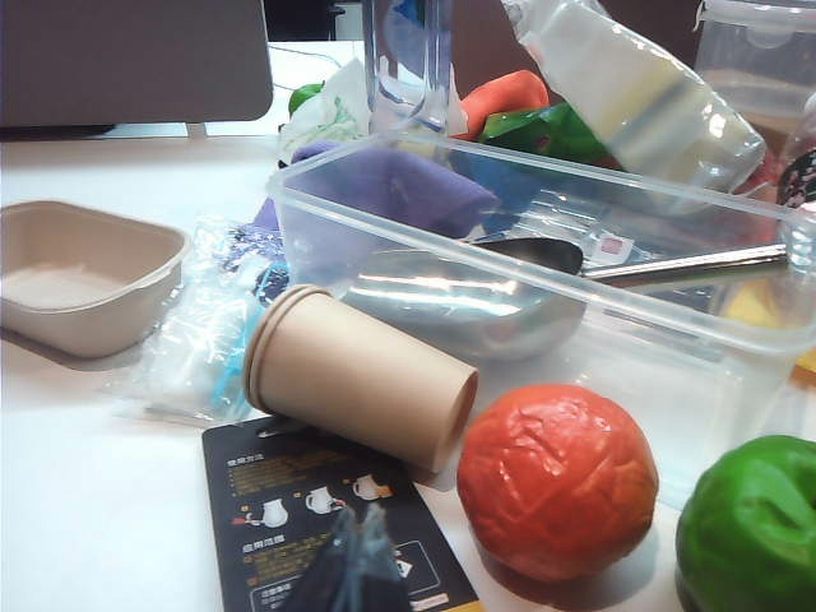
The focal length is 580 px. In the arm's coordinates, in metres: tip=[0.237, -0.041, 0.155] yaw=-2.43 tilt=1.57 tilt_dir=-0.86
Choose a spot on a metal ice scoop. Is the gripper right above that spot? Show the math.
Metal ice scoop: at (466, 300)
Going straight down, the gripper lands: below the image
Gap right in the image ≈ 0.033 m
Gap up in the image ≈ 0.183 m
Image right, in the arm's axes = (cos(yaw), sin(yaw)) = (cos(-2.43), sin(-2.43)) = (-0.757, -0.653)
Image up, in the arm's axes = (-sin(yaw), cos(yaw)) = (0.653, -0.757)
Move = gap right * image right + gap up * image up = 0.033 * (-0.757, -0.653) + 0.183 * (0.653, -0.757) = (0.095, -0.160) m
New position = tip + move = (0.237, -0.041) + (0.095, -0.160) = (0.332, -0.201) m
Length of the move = sqrt(0.095^2 + (-0.160)^2) = 0.186 m
Lined up (within 0.02 m)? 0.186 >= 0.02, so no
